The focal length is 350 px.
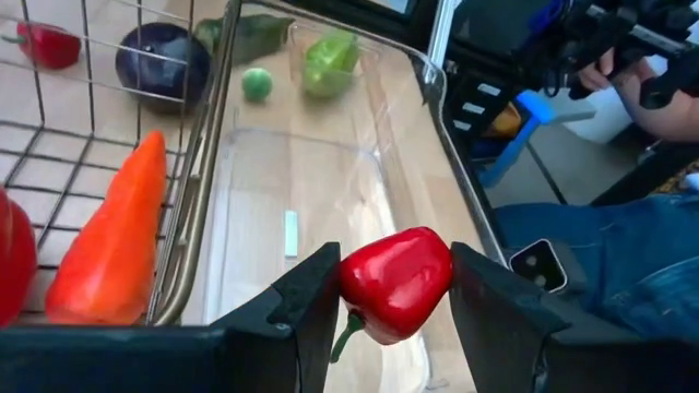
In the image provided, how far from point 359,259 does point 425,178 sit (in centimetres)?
29.3

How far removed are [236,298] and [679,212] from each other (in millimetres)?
661

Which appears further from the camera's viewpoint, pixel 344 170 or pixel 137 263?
pixel 344 170

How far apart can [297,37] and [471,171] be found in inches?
10.62

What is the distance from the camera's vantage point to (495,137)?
1.063 meters

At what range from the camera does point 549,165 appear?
253.8 centimetres

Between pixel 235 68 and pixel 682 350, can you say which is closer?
pixel 682 350

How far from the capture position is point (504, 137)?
3.515 ft

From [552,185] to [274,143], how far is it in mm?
2501

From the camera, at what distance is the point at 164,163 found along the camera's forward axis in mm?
241

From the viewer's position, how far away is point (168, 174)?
10.11 inches

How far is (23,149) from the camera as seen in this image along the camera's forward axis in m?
0.227

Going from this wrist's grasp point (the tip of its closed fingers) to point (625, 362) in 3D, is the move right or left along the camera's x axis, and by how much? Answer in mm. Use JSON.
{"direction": "right", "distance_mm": 20}

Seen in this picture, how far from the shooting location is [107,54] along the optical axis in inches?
12.18

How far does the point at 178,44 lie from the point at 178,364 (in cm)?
29.4

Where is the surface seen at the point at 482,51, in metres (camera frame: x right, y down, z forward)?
(0.236, -0.272, 0.642)

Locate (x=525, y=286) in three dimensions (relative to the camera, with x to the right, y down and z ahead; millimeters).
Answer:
(37, 18, 75)

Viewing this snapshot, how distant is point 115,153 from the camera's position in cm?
25.0

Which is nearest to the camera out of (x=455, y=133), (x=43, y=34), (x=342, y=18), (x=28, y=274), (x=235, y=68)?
(x=28, y=274)

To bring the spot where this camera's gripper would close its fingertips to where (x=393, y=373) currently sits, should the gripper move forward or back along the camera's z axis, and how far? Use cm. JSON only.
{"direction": "forward", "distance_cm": 11.7}

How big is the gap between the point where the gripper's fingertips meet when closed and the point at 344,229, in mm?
178

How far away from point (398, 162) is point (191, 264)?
0.281 metres

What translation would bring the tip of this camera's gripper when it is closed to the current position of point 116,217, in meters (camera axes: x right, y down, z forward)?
(-0.136, -0.010, 0.077)

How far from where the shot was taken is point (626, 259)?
1.759ft

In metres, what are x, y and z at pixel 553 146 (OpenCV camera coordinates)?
(1.587, -0.425, 2.780)

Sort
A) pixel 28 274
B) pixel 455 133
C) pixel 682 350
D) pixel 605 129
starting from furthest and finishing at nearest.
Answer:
pixel 605 129 > pixel 455 133 > pixel 28 274 > pixel 682 350
